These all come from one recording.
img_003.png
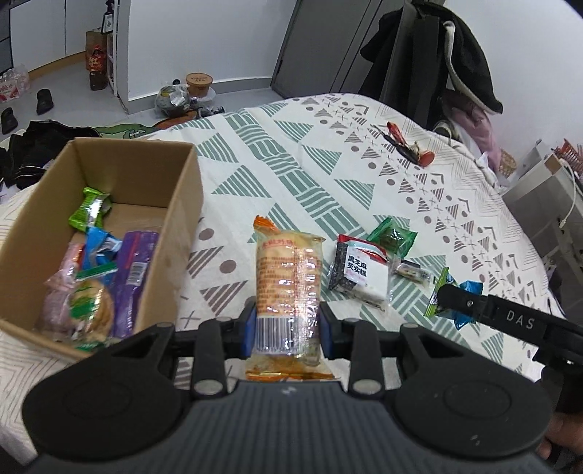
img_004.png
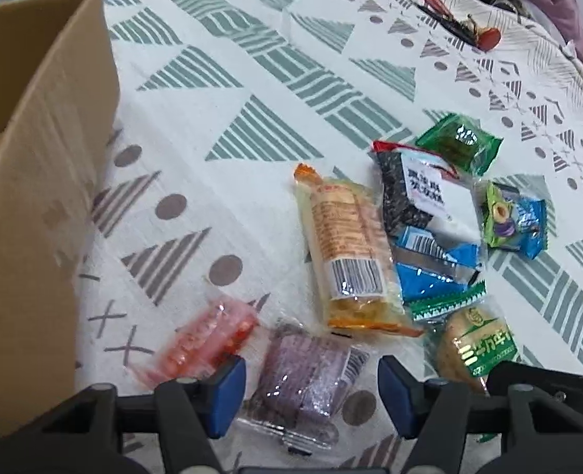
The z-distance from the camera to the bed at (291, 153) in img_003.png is 421 mm.
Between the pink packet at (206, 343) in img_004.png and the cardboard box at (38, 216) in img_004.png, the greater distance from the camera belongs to the pink packet.
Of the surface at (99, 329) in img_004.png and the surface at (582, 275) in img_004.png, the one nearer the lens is the surface at (99, 329) in img_004.png.
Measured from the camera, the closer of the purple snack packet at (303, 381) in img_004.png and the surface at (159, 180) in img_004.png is the purple snack packet at (303, 381) in img_004.png.
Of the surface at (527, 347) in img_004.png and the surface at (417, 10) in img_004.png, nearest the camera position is the surface at (527, 347) in img_004.png.
